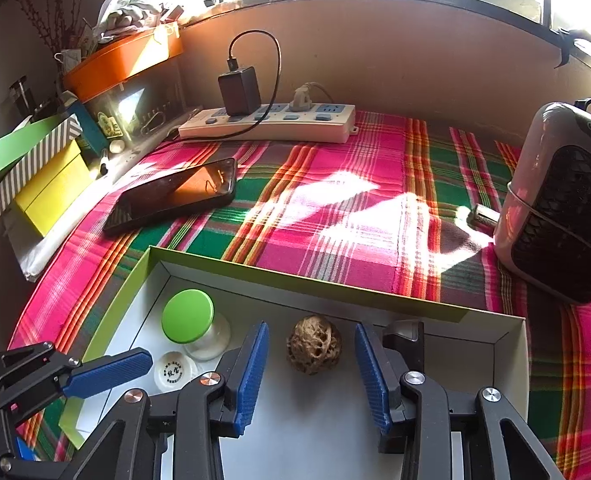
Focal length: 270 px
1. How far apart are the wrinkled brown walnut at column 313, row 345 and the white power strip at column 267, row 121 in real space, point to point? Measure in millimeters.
278 millimeters
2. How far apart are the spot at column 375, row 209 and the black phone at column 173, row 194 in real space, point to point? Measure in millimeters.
196 millimeters
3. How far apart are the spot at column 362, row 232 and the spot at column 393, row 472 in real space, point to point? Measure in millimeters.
162 millimeters
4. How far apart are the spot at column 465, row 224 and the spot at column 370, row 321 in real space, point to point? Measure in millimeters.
126 millimeters
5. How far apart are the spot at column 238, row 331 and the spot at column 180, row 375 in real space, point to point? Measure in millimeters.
46 millimeters
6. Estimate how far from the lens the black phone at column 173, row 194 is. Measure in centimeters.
25.0 centimeters
